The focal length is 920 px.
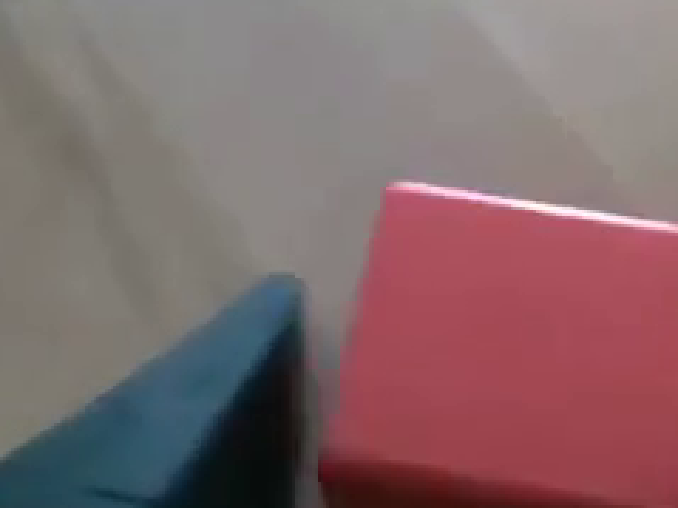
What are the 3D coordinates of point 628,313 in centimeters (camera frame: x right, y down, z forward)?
(2.6, 0.5, 8.1)

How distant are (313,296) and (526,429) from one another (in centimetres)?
4.4

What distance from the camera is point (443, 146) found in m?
0.12

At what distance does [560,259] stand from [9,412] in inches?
2.60

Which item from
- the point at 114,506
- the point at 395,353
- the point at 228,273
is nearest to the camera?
the point at 114,506

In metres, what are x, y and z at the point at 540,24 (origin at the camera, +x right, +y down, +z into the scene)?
(0.031, -0.035, 0.135)

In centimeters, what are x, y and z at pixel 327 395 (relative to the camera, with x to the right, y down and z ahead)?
(-0.1, 1.6, 11.0)

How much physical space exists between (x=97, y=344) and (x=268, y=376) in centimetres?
3.5

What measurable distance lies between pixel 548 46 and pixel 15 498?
99mm

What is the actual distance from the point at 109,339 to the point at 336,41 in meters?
0.05

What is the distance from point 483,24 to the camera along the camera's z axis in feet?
0.45

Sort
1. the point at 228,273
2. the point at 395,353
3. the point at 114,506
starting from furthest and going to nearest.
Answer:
the point at 228,273 → the point at 395,353 → the point at 114,506

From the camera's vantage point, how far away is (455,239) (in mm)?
86

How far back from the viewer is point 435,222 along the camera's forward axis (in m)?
0.09

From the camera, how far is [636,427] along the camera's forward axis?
0.251ft

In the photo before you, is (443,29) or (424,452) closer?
(424,452)

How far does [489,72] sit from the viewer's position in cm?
13.1

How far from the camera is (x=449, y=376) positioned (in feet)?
0.26

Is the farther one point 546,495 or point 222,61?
point 222,61

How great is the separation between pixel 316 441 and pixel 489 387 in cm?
3.3

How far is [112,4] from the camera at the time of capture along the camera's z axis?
14.2cm

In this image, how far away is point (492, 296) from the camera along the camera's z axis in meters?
0.08
